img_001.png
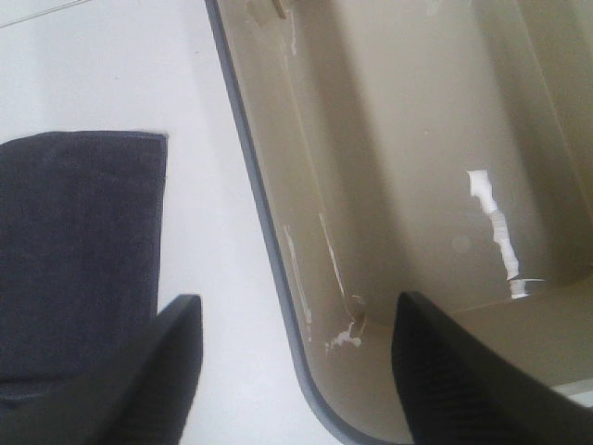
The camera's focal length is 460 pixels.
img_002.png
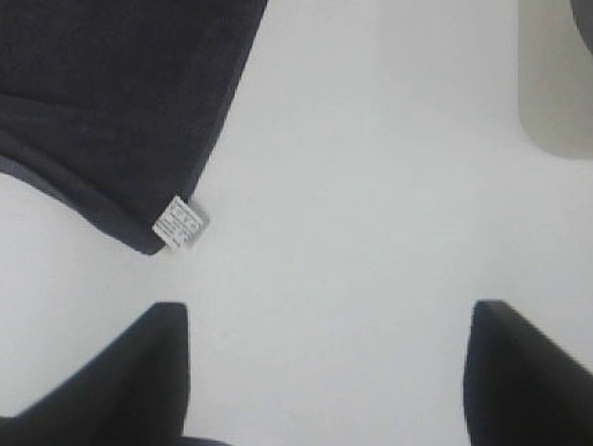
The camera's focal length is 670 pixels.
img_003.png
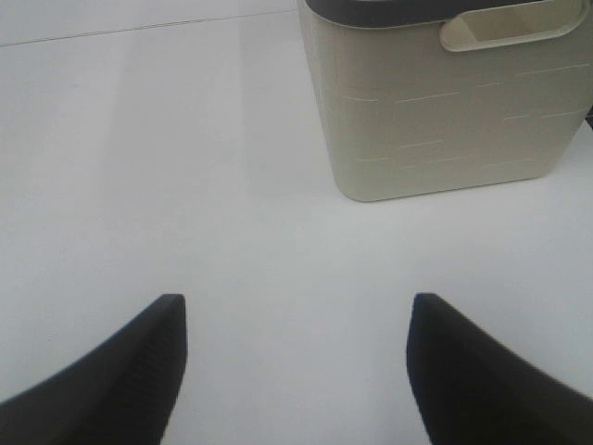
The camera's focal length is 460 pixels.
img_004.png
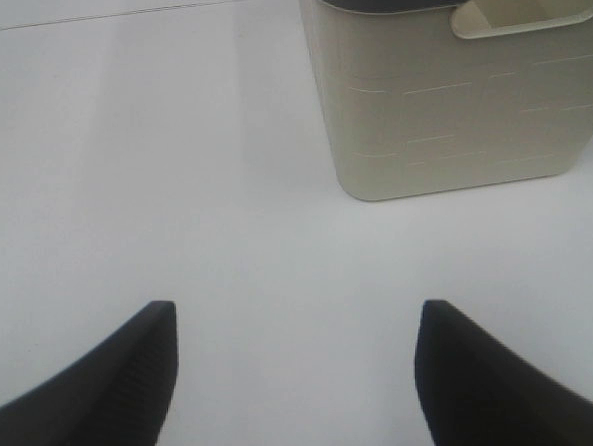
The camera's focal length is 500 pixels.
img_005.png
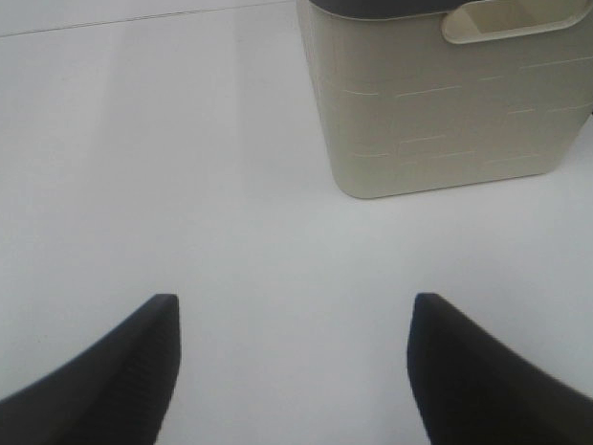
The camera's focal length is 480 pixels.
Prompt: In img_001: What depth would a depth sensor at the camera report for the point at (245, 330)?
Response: 41.3 cm

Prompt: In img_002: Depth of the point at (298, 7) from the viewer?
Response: 43.5 cm

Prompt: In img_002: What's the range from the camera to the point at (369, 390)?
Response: 41.3 cm

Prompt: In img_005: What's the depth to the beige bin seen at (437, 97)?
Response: 33.7 cm

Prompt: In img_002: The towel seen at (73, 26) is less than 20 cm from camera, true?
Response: No

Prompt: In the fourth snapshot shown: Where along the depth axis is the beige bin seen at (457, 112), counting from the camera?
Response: 35.4 cm

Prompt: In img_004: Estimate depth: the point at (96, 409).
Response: 7.6 cm

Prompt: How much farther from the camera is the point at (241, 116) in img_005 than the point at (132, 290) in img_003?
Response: 12.5 cm

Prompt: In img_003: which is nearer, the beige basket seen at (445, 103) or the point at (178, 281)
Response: The beige basket seen at (445, 103)

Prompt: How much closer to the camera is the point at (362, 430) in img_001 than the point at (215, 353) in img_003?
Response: 17.0 cm

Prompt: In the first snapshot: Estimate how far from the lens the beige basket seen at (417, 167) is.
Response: 39.5 cm

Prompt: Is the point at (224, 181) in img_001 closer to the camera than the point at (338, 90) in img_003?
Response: No

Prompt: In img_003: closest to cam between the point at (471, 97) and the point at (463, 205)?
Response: The point at (471, 97)

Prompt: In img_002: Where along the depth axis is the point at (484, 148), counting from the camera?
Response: 41.4 cm

